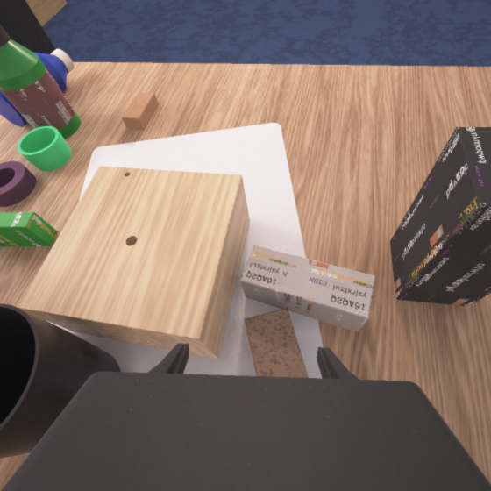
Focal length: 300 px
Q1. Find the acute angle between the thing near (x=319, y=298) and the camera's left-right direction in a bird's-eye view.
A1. Approx. 20°

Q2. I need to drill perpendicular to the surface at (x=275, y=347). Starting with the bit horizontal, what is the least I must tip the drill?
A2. Approx. 90°

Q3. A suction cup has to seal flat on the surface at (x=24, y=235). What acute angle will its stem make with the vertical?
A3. Approx. 90°

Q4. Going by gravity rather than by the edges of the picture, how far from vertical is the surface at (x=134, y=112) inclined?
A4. Approx. 90°

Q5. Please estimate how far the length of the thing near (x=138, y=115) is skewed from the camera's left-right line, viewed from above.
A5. Approx. 77°

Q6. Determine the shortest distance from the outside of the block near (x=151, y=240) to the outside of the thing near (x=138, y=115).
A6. Approx. 13.1 centimetres

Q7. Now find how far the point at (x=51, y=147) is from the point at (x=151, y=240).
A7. Approx. 23.4 centimetres

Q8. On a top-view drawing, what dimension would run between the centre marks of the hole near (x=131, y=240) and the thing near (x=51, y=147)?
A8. Approx. 24.3 centimetres

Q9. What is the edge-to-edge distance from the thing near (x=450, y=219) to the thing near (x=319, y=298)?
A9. Approx. 2.4 centimetres

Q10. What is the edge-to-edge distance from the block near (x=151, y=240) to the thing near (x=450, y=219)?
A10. Approx. 13.1 centimetres

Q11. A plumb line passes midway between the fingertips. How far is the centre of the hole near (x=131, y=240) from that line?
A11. Approx. 12.4 centimetres

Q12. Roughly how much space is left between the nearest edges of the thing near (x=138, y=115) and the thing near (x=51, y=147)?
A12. Approx. 7.5 centimetres

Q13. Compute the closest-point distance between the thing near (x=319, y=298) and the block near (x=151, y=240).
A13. Approx. 1.1 centimetres

